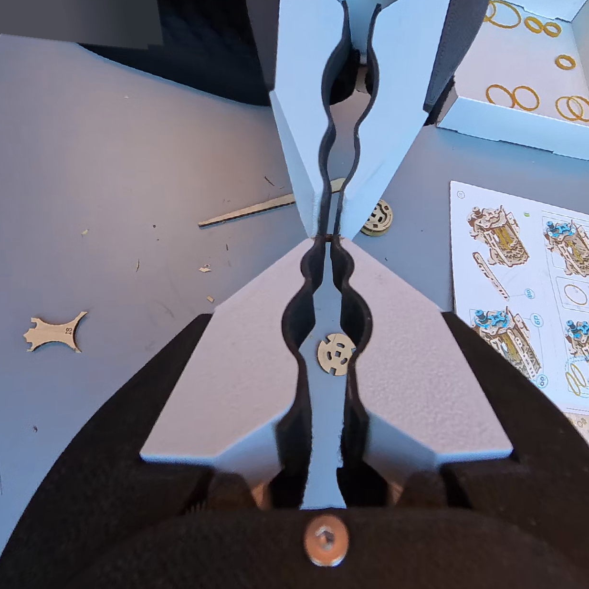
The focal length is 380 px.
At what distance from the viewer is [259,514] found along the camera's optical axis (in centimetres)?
5.6

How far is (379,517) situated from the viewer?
0.054m

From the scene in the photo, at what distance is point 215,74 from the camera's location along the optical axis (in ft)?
0.847

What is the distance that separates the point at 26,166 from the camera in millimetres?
235

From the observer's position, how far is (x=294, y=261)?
0.116 metres

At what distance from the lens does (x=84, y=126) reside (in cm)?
24.8

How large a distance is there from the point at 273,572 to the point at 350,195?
0.396 ft

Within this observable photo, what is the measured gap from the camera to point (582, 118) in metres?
0.320

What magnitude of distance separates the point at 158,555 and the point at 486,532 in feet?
0.139

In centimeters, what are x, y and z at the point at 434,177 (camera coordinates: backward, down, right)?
(-27.7, -9.0, 10.7)

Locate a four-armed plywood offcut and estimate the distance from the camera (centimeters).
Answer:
[56, 332], 21.0 centimeters

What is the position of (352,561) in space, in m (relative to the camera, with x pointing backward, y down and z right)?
(-0.050, 0.033, 0.008)

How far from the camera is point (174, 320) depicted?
222 millimetres

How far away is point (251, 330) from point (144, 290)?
0.494 feet
